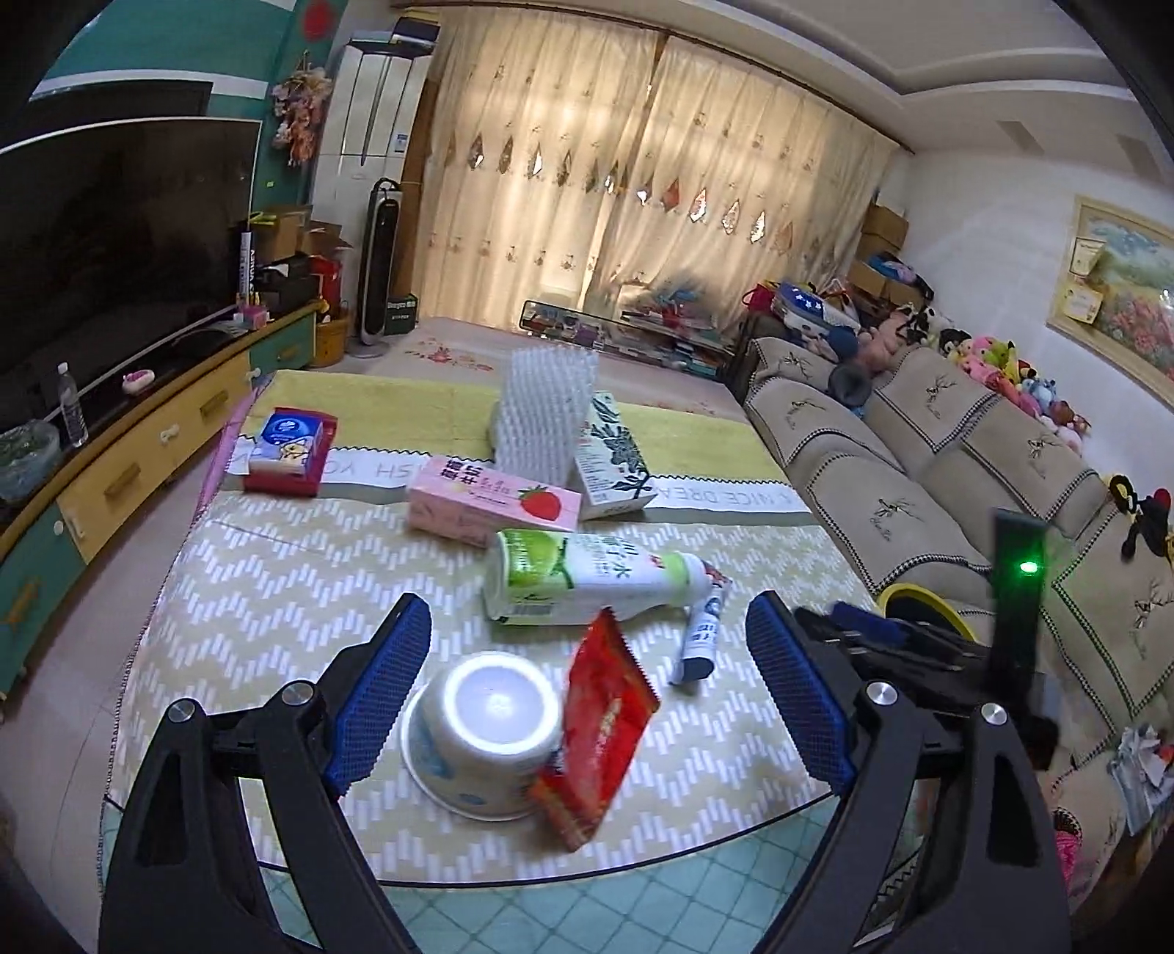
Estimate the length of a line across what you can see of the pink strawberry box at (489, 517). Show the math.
Real size ≈ 5.9 cm
Opposite edges: (481, 548), (503, 473)
Size in pixels = √((503 − 481)² + (548 − 473)²) = 78 px
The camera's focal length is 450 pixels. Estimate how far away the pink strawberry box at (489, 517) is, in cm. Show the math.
Distance = focal length × real size ÷ size in pixels = 450 × 5.9 ÷ 78 = 34.0 cm
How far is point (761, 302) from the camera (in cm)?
245.0
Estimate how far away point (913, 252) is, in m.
2.019
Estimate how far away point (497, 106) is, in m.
1.952
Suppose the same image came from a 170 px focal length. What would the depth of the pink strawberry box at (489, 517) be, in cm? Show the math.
Distance = focal length × real size ÷ size in pixels = 170 × 5.9 ÷ 78 = 12.9 cm
